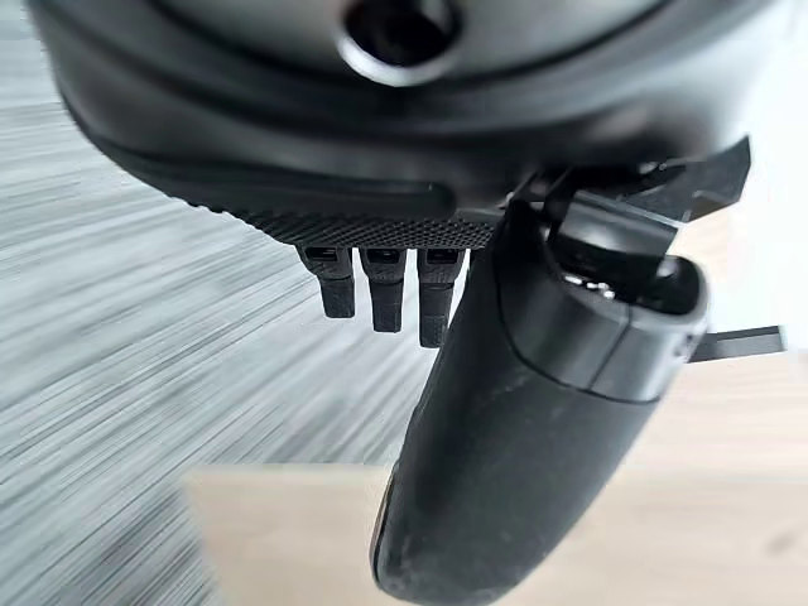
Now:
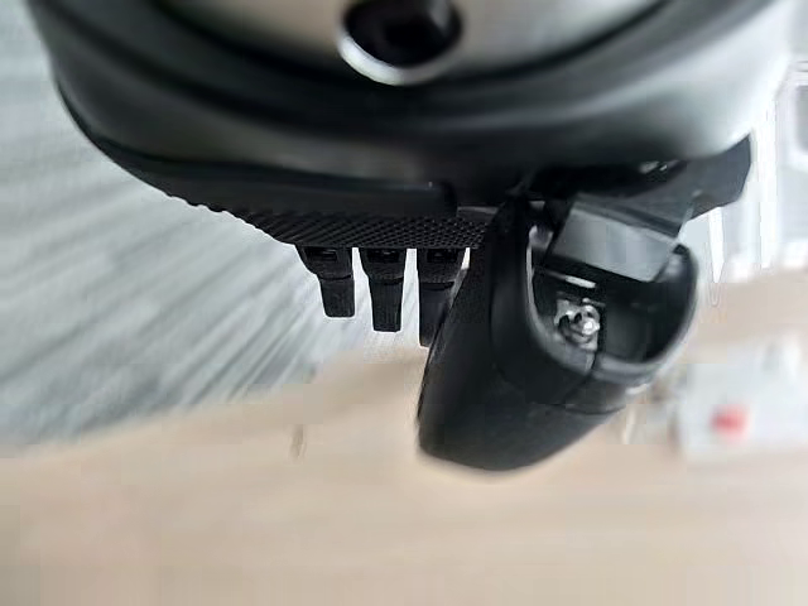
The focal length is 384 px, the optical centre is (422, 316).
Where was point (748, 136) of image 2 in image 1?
on the gripper
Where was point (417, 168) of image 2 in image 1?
on the gripper
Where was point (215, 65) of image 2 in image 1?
on the gripper
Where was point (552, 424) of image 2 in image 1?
on the gripper
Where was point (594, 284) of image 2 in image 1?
moved
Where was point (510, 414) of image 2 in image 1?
on the gripper
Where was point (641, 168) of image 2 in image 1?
on the gripper
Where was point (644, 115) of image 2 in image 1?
on the gripper
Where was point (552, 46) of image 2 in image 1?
on the gripper
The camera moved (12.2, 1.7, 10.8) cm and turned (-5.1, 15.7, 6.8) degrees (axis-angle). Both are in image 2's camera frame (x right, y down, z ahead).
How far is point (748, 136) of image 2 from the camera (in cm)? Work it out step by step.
Match in image 1: it moves with the camera, so can't triangulate
Depth ≈ 5.3 cm
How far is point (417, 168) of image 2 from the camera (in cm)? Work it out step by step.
Match in image 1: it moves with the camera, so can't triangulate
Depth ≈ 5.6 cm
